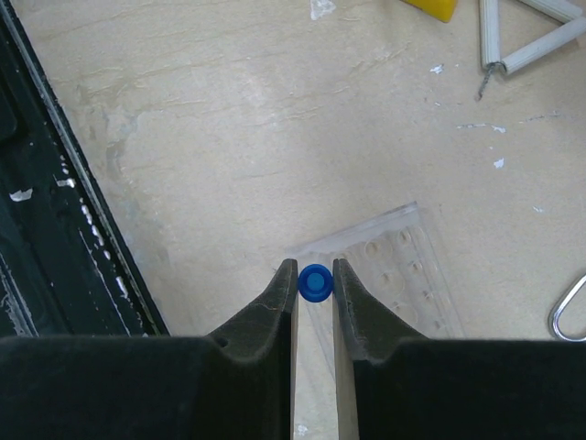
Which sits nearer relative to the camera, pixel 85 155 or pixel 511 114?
pixel 511 114

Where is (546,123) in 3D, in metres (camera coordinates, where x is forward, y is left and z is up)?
(0.238, -0.159, 0.061)

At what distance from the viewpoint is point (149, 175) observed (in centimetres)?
25.8

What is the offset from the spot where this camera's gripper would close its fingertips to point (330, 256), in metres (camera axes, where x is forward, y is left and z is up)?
(0.094, -0.014, -0.005)

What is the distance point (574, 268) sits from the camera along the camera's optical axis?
23.0 cm

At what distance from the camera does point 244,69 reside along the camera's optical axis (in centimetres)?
25.8

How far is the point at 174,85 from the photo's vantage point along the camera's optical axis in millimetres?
262

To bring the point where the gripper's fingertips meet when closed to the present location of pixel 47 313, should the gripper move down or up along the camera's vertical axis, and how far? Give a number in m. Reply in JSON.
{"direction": "down", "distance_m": 0.039}

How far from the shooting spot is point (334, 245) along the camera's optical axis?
24.3 cm

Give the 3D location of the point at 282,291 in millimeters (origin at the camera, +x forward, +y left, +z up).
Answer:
(108, 3, -19)

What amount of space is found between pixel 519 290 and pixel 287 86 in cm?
19.2

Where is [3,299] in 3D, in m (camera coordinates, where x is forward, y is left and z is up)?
(0.252, 0.176, -0.048)

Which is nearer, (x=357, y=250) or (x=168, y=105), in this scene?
(x=357, y=250)

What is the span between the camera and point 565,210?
23.3cm

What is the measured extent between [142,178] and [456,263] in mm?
203

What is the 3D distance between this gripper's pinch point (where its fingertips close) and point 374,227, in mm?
100

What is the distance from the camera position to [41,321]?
0.250 metres

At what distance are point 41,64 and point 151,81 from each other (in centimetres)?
7.4

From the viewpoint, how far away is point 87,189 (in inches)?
10.22

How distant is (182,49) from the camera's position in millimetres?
263

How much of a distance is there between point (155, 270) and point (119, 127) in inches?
3.72

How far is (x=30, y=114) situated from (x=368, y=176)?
0.715 ft

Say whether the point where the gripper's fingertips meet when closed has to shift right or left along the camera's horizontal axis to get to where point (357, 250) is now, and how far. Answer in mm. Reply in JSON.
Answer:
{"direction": "right", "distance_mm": 31}

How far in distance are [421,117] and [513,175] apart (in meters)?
0.067
